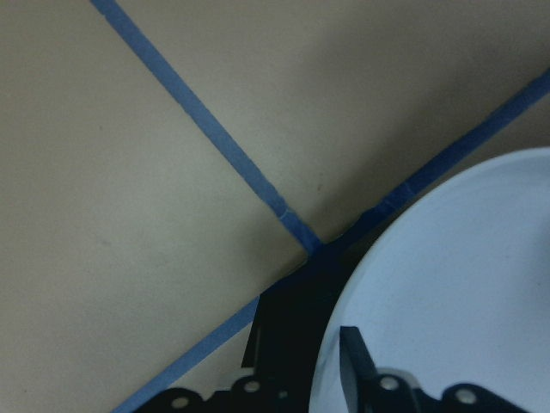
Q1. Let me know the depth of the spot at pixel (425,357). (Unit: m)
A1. Roughly 0.188 m.

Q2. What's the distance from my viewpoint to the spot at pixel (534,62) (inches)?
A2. Roughly 7.6 in from the viewpoint.

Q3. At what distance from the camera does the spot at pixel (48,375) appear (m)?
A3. About 0.249 m.

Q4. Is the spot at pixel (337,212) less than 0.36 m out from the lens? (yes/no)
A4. Yes

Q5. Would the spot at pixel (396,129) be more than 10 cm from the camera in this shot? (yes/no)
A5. Yes

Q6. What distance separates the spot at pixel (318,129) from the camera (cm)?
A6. Estimated at 20.7 cm.

